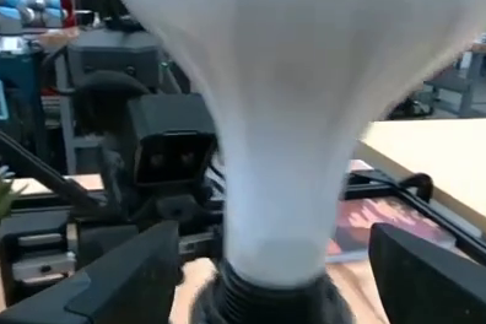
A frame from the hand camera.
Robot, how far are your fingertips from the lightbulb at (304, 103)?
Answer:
1.5 in
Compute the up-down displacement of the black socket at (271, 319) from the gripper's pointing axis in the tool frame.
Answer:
down by 1.2 in
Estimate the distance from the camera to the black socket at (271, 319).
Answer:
4.8 in
